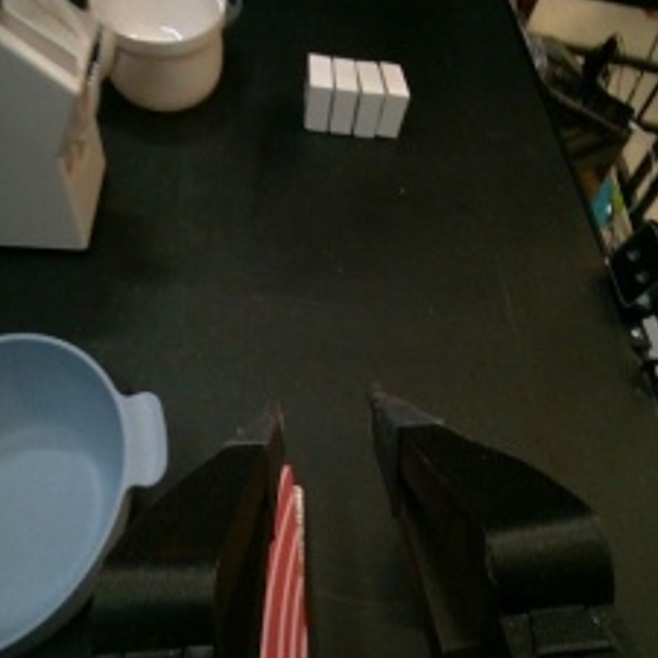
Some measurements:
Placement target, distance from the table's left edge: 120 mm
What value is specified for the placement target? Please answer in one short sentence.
The specified value is 120 mm.
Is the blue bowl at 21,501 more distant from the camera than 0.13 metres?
Yes
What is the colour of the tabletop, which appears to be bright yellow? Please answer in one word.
Black.
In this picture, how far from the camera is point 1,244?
0.317 metres
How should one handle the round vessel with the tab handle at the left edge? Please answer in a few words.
Grasp its rim or handle gently.
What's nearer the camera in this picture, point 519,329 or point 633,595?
Point 633,595
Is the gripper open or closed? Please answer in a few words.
The gripper is open.
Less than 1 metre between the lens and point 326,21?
Yes
